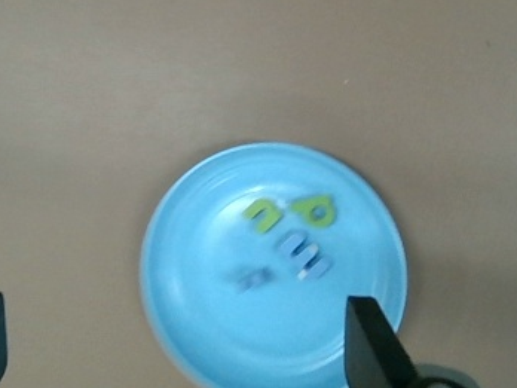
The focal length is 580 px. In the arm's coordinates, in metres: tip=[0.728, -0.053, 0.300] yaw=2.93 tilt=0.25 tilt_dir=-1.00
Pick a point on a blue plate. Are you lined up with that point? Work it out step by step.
Blue plate: at (271, 231)
Spot straight below the gripper: (267, 221)
Offset right in the image ≈ 0.002 m
Offset up in the image ≈ -0.008 m
Image right, in the arm's axes = (cos(yaw), sin(yaw)) = (cos(2.93), sin(2.93)) = (-0.978, 0.210)
Image up, in the arm's axes = (-sin(yaw), cos(yaw)) = (-0.210, -0.978)
Move = offset right × image right + offset up × image up = 0.002 × (-0.978, 0.210) + (-0.008) × (-0.210, -0.978) = (0.000, 0.008) m
New position = tip + move = (0.728, -0.053) + (0.000, 0.008) = (0.728, -0.045) m
Distance to move = √(0.000² + 0.008²) = 0.008 m
Lined up (within 0.02 m)? 0.008 < 0.02, so yes
